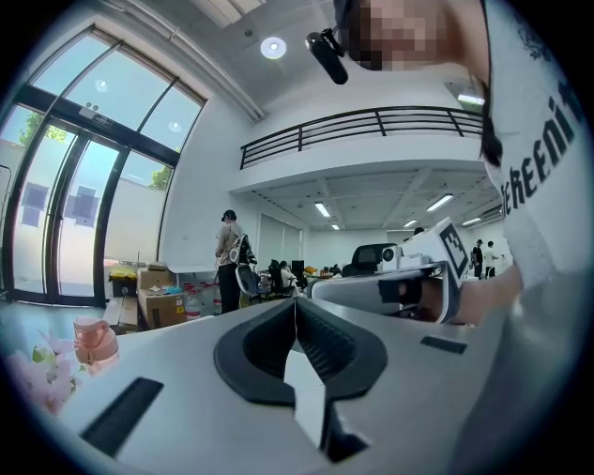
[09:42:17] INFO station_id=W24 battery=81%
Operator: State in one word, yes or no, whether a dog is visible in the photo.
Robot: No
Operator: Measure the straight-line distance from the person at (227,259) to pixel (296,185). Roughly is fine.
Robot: Roughly 2.1 meters.
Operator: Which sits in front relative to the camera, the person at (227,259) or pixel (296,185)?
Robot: The person at (227,259).
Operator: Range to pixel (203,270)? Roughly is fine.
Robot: Roughly 1.7 meters.
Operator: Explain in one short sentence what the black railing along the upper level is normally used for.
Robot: It is normally used to keep people from falling off the upper level.
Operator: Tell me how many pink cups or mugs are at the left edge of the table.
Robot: There is one pink cup or mug at the left edge of the table.
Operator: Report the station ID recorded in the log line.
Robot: The station ID is W24.
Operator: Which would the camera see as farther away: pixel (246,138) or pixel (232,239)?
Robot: Pixel (246,138).
